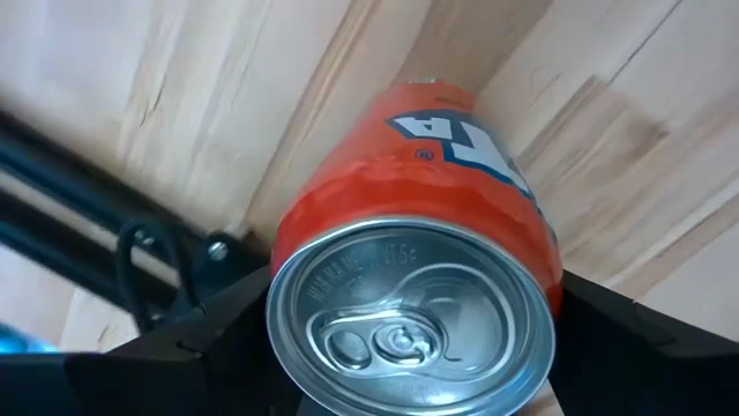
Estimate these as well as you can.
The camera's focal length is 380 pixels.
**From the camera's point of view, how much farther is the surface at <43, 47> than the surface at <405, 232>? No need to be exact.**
Approx. 11 cm.

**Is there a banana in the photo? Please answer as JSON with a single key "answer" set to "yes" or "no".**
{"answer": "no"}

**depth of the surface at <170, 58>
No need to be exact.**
Approx. 17 cm.

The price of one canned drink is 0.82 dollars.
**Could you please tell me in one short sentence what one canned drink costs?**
One canned drink costs 0.82 dollars.

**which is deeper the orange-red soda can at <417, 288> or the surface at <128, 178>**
The surface at <128, 178>.

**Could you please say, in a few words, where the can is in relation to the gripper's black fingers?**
Between the black fingers

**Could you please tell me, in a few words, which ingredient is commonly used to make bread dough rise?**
Yeast

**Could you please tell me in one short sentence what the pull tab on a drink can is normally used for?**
It is normally used to open the can so that someone can drink or pour from it.

